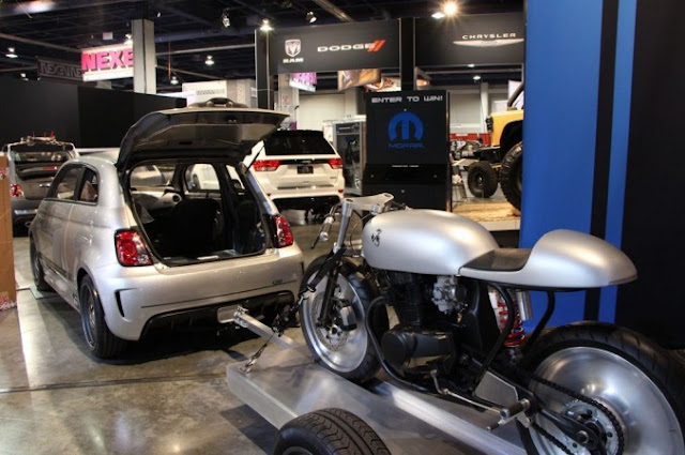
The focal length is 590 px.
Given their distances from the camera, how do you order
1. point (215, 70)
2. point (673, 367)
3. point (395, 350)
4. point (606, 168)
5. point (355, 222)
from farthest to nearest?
point (215, 70)
point (606, 168)
point (355, 222)
point (395, 350)
point (673, 367)

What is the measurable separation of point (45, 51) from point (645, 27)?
82.9ft

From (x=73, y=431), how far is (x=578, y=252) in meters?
2.63

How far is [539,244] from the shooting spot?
1.93 m

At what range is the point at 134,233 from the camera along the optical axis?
380cm

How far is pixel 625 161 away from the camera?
11.6 ft

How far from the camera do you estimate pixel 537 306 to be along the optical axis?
392 centimetres

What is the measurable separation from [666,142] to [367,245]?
220cm

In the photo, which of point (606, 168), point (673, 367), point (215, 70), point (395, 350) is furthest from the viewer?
point (215, 70)

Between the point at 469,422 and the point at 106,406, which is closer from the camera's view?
the point at 469,422

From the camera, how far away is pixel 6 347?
4.43 m

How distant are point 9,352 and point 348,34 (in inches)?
277

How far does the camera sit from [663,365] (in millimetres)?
1838

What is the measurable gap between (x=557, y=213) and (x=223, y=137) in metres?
2.26

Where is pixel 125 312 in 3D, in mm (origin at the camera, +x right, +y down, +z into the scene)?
(-1342, 524, 3684)

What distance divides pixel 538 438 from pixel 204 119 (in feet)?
8.23

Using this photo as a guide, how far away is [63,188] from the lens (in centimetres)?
531

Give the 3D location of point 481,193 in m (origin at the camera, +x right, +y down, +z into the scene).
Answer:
(2.12, -0.52, 9.11)

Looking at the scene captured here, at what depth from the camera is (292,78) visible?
19.4 meters

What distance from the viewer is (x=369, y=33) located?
9.39 m

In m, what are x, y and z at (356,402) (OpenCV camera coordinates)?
(0.06, 0.75, 2.56)

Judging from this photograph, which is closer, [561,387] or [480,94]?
[561,387]

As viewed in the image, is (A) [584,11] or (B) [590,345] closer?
(B) [590,345]
